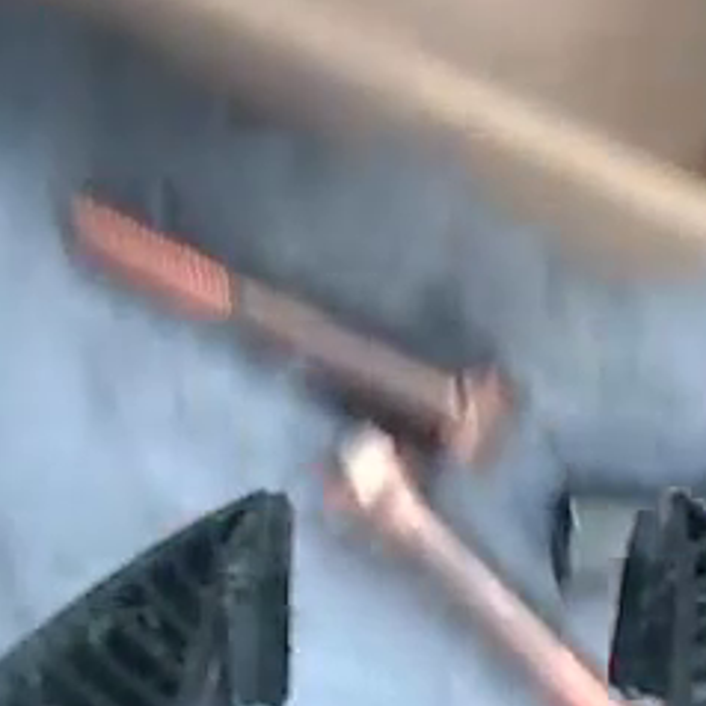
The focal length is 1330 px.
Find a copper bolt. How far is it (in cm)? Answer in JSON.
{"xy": [452, 407], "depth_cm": 19.7}
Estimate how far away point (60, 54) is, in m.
0.209
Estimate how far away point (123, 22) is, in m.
0.204
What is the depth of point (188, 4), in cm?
17.0
